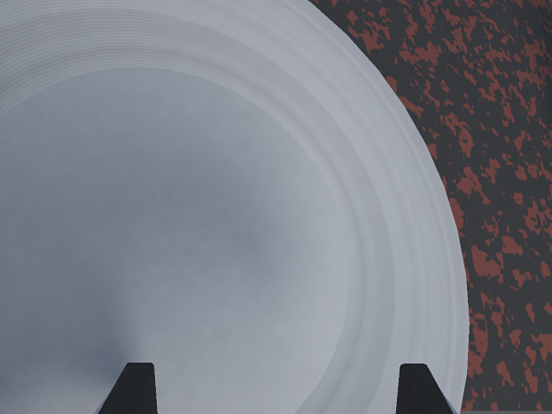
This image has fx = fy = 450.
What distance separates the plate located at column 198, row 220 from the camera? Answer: 16.1 centimetres.
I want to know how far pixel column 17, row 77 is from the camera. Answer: Maybe 14.4 centimetres.
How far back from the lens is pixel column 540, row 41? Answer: I'd say 35.5 centimetres.
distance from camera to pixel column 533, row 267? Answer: It's roughly 25.9 centimetres from the lens.
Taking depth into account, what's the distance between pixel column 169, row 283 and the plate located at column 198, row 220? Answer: 2.5 centimetres or so.
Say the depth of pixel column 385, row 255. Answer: Somewhere near 19.2 centimetres.
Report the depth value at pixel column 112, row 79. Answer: Approximately 16.2 centimetres.
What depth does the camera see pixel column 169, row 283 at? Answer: 14.9 centimetres, roughly.
